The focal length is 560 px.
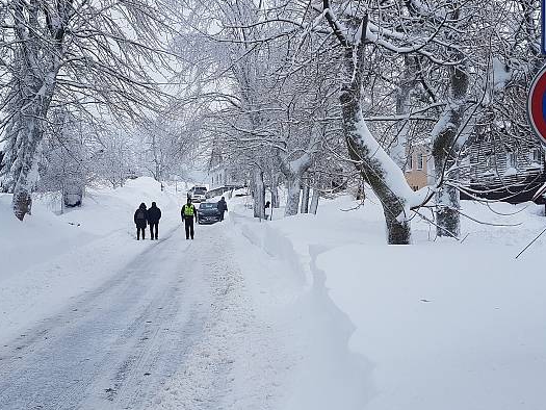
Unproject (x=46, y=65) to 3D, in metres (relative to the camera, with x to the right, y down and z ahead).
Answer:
(-6.11, -3.75, 15.31)

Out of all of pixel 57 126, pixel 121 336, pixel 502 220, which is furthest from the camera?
pixel 502 220

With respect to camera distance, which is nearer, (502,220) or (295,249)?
(295,249)

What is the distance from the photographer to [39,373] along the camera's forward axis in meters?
5.26

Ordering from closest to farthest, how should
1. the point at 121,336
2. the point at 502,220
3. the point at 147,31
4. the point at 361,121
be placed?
the point at 121,336 < the point at 361,121 < the point at 147,31 < the point at 502,220

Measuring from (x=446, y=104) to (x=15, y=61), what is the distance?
10.4 metres

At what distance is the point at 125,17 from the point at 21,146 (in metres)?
6.96

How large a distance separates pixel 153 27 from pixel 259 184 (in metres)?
18.3

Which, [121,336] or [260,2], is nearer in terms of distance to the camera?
[121,336]

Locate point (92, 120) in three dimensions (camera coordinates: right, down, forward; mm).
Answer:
(-5474, -2551, 17094)

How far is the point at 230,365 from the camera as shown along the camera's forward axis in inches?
212

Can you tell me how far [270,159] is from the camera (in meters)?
28.0

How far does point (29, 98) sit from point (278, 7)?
30.3 ft

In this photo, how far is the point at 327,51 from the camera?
1067 cm

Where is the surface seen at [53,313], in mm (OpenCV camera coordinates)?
(-3185, 1581, 8061)

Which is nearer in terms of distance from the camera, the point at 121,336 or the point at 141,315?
the point at 121,336

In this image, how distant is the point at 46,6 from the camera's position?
9229 millimetres

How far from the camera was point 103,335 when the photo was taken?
6769mm

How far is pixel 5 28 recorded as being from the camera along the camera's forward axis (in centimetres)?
1087

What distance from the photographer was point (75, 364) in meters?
5.55

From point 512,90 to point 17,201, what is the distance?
14150mm

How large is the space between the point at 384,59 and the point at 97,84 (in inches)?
317

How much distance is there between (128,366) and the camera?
17.9 feet
